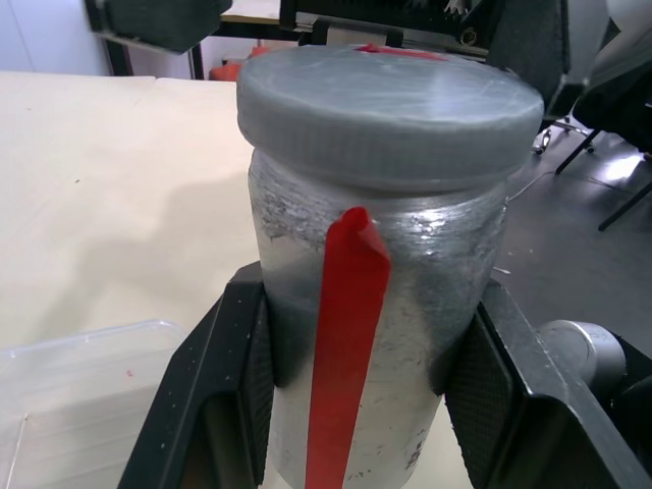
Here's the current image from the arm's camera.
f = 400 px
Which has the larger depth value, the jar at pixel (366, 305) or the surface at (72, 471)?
surface at (72, 471)

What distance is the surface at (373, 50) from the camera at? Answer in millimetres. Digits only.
78

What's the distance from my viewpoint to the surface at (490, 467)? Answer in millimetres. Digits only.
65

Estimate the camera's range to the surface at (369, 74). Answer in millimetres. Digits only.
64

